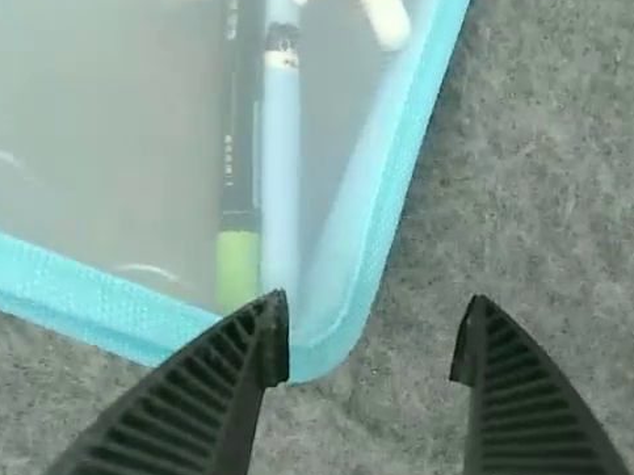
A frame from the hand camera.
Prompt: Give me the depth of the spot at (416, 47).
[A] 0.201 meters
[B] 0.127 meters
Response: [A] 0.201 meters

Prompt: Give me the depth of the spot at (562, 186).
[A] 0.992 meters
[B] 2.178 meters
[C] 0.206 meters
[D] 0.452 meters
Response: [C] 0.206 meters

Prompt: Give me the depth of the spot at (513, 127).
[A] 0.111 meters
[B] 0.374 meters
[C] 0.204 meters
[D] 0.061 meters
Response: [C] 0.204 meters

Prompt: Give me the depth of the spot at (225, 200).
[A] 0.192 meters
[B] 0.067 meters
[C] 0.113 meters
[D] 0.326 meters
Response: [A] 0.192 meters

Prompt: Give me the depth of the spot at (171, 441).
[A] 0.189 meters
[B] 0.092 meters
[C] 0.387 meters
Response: [B] 0.092 meters

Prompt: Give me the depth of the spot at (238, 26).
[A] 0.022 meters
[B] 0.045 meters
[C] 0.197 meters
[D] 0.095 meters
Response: [C] 0.197 meters

